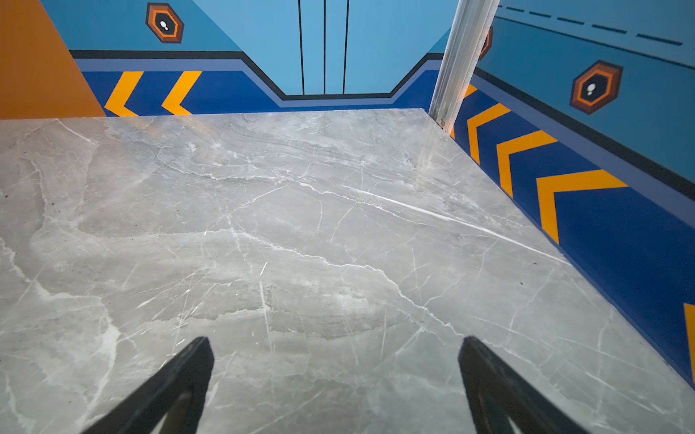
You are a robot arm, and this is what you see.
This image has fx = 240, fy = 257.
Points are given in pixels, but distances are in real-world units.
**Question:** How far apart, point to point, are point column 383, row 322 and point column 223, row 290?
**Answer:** about 12.5 cm

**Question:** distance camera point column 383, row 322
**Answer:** about 18.0 cm

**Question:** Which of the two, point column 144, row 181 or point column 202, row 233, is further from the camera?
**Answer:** point column 144, row 181

